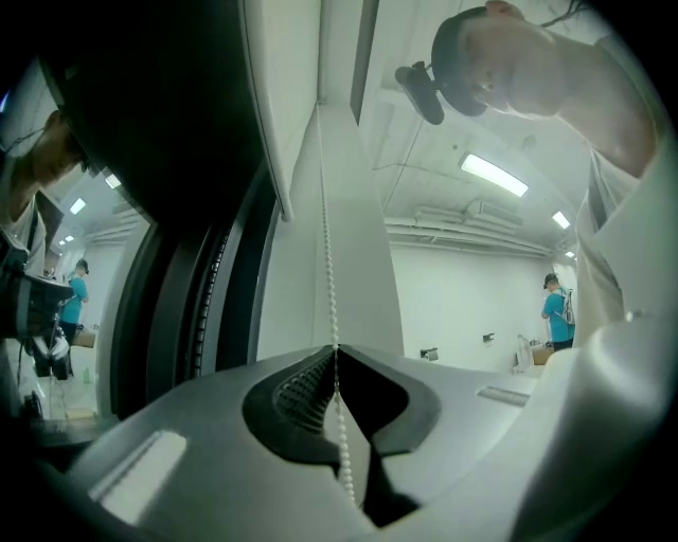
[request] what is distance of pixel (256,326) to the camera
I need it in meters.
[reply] 0.215 meters.
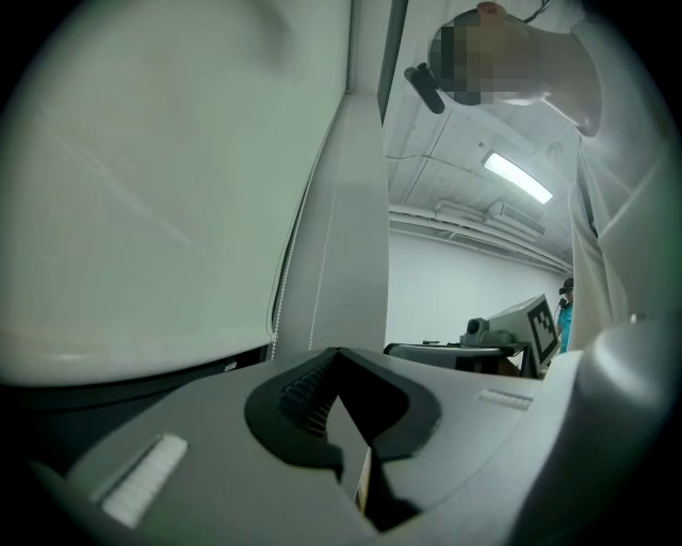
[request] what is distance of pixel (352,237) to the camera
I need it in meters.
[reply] 0.368 meters.
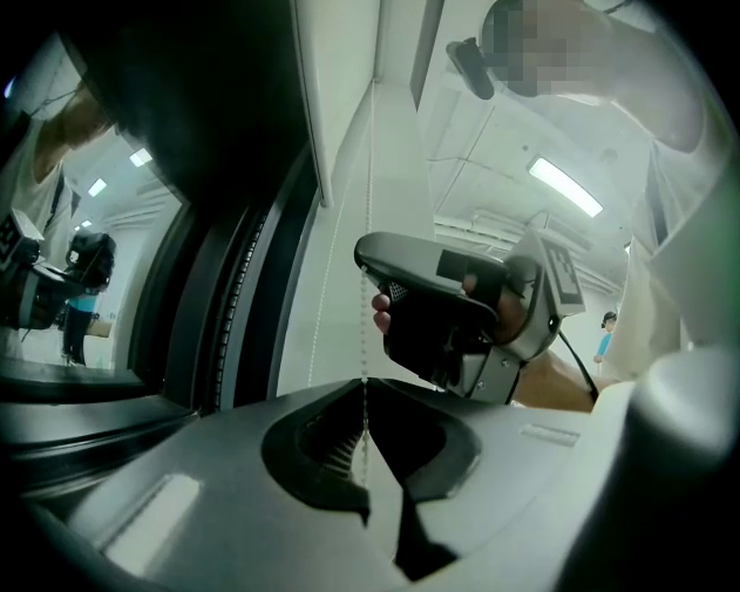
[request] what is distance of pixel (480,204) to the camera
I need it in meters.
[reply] 1.812 meters.
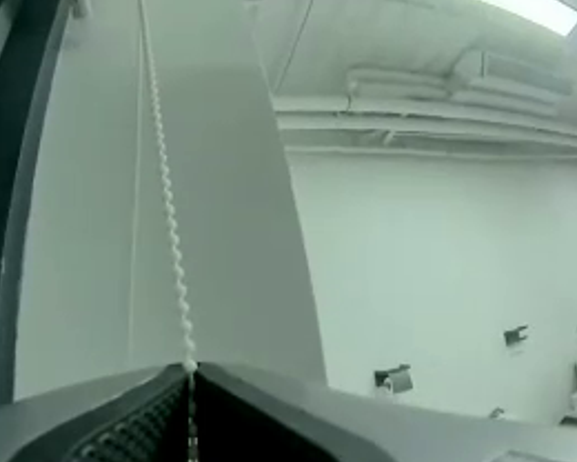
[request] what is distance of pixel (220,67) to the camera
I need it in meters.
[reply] 0.329 meters.
